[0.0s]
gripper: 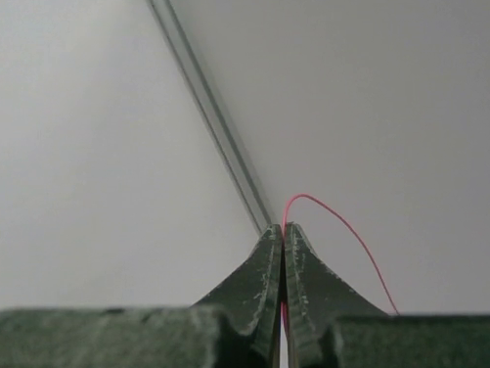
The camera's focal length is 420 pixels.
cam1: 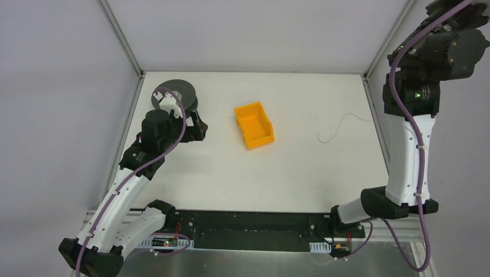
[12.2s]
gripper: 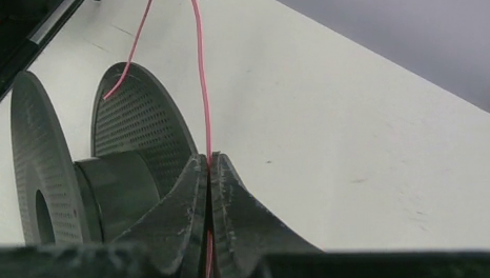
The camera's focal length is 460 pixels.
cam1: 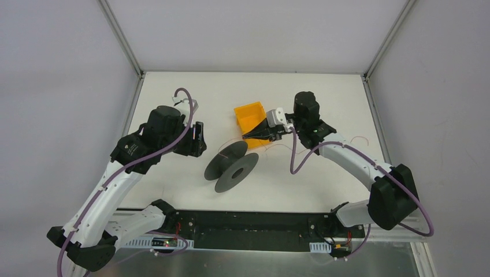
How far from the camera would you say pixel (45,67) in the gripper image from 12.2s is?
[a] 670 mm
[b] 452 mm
b
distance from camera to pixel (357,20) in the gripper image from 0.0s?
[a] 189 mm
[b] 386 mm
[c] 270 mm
b
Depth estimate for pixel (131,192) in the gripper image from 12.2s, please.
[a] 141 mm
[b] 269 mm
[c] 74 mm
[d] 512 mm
b
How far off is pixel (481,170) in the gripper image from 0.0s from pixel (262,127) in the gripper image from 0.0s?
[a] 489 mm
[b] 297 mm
b
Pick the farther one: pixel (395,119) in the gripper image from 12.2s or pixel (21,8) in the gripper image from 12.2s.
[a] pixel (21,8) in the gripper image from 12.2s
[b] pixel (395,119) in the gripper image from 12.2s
b
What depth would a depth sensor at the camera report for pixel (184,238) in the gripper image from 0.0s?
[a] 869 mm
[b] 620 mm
b
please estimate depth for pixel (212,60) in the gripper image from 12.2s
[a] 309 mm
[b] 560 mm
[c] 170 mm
b
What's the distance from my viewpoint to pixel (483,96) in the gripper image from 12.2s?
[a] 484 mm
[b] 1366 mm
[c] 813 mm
c
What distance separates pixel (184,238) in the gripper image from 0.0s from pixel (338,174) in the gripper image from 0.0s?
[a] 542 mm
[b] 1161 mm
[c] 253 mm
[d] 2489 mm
c
